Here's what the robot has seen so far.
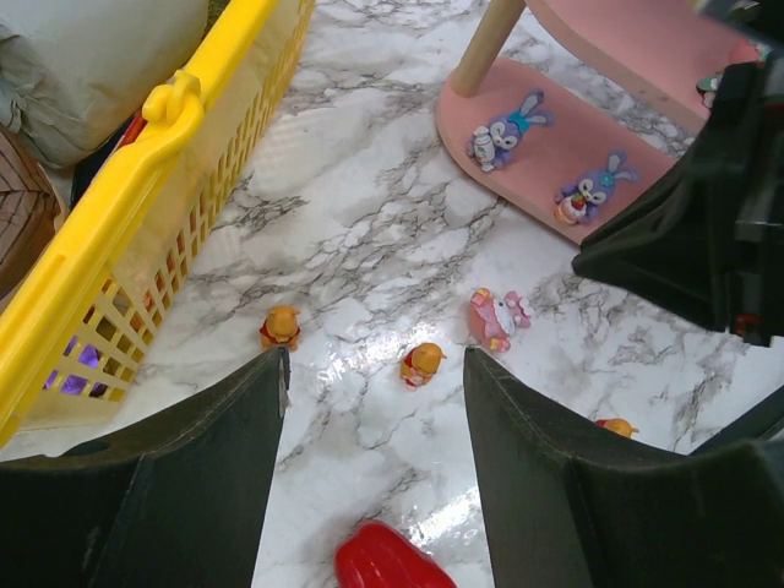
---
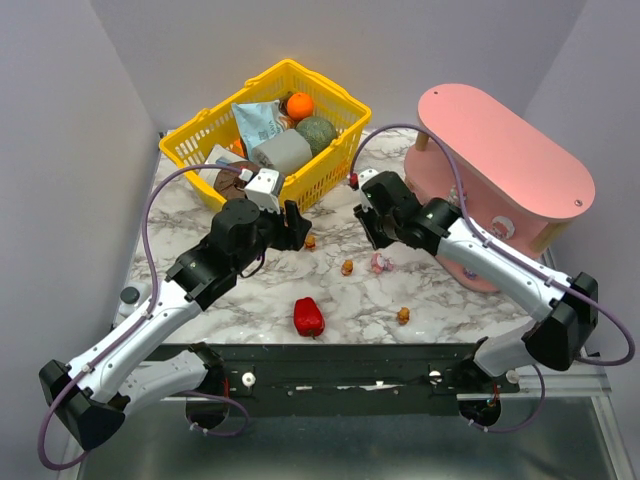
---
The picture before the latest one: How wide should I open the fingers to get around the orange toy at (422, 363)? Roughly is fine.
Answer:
3 cm
